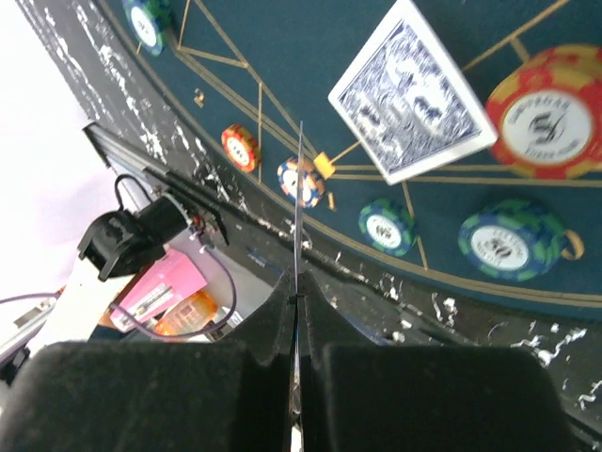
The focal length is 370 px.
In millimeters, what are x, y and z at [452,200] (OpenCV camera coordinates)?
(82, -16, 199)

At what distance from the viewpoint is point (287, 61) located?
22.0cm

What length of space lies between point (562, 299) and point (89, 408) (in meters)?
0.224

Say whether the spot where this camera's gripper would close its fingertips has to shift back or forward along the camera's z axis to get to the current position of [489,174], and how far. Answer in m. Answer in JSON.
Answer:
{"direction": "forward", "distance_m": 0.025}

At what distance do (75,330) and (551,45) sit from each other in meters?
0.612

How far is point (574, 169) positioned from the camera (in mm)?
124

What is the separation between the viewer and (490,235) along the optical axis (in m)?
0.175

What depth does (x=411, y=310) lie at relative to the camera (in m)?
0.314

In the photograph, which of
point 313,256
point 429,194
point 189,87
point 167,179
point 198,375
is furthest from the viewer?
point 167,179

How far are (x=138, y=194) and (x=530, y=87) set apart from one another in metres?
0.777

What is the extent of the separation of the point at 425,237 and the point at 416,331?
5.43 inches

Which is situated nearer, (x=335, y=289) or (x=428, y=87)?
(x=428, y=87)

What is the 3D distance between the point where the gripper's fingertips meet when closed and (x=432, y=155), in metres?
0.086

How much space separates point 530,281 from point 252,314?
6.66 inches

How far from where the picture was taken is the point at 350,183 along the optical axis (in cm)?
25.2

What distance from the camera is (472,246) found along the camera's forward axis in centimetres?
18.7

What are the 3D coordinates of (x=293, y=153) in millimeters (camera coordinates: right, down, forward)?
(-6, -57, 275)

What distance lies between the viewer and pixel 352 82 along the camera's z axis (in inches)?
7.59

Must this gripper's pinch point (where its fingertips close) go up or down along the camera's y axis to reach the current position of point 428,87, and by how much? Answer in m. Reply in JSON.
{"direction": "up", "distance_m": 0.080}

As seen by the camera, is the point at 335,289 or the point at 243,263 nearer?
the point at 335,289

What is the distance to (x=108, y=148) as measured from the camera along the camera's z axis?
2.301 ft

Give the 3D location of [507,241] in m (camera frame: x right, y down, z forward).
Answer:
(0.096, 0.005, 0.170)

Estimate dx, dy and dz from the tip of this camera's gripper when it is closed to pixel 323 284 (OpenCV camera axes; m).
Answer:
(0.026, 0.042, 0.265)

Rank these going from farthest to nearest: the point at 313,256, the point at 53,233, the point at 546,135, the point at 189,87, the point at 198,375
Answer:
the point at 53,233 → the point at 313,256 → the point at 189,87 → the point at 546,135 → the point at 198,375

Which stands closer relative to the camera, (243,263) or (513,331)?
(513,331)

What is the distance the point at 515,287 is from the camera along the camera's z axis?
0.681ft

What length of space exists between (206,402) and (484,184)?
18.1cm
